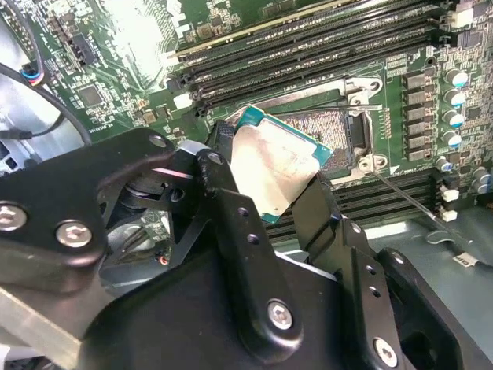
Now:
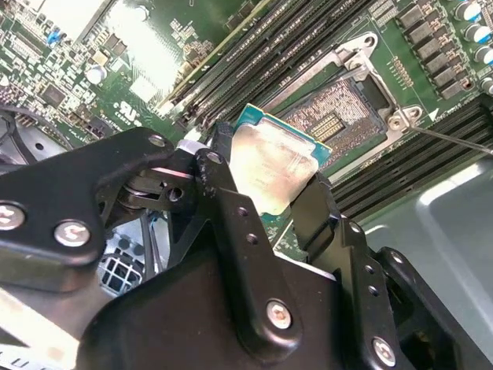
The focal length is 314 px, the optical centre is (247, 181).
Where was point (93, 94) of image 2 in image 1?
[90, 9]
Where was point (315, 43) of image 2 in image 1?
[332, 66]
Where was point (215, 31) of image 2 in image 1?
[249, 10]
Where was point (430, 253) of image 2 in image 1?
hidden
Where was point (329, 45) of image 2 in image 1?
[341, 73]
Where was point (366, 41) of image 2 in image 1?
[372, 84]
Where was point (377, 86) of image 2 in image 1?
[363, 127]
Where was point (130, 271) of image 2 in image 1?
hidden
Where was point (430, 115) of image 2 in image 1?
[391, 168]
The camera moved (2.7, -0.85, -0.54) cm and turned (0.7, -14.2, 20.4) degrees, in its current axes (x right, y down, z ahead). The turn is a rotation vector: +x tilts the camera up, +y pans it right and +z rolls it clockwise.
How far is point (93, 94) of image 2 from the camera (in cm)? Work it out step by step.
Match in image 1: (90, 9)
Lens distortion: small
Corrected for the turn = (90, 9) rotated by (-0.7, 14.2, -20.4) degrees = (135, 77)
Shift in x = 135 − 93 = 42 px
Pixels from centre = 135 − 247 = -112 px
Depth = (focal length × move right − pixels from centre × move ahead) / shift = (314 × 2.7 − (-112) × (-0.54)) / 42 = (847.8 − 60.48) / 42 = 787.32 / 42 = 18.7 cm
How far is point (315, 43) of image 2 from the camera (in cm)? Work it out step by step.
Match in image 1: (332, 66)
Lens distortion: small
Corrected for the turn = (332, 66) rotated by (-0.7, 14.2, -20.4) degrees = (370, 22)
Shift in x = 370 − 315 = 55 px
Pixels from centre = 370 − 247 = 123 px
Depth = (focal length × move right − pixels from centre × move ahead) / shift = (314 × 2.7 − 123 × (-0.54)) / 55 = (847.8 − (-66.42)) / 55 = 914.22 / 55 = 16.6 cm
